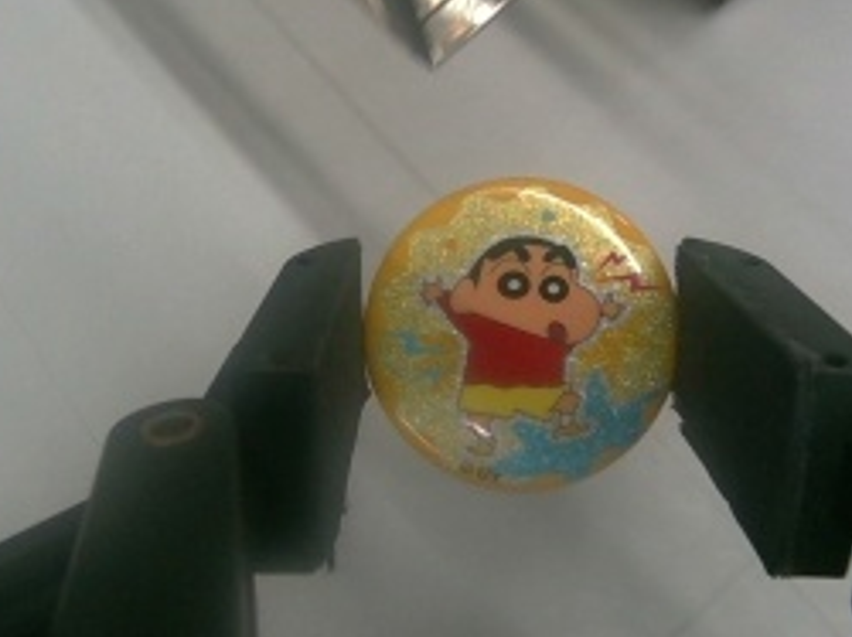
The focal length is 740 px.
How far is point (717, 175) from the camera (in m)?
0.165
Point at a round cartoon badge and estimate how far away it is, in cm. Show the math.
Pixel: (519, 298)
Edges: (366, 335), (673, 335)
Span in the image = 673 − 366 = 307 px
True span ≈ 3.8 cm
Depth = focal length × true span ÷ span in the image = 740 × 3.8 ÷ 307 = 9.2 cm
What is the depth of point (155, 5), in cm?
19.1
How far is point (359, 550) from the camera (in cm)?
14.9
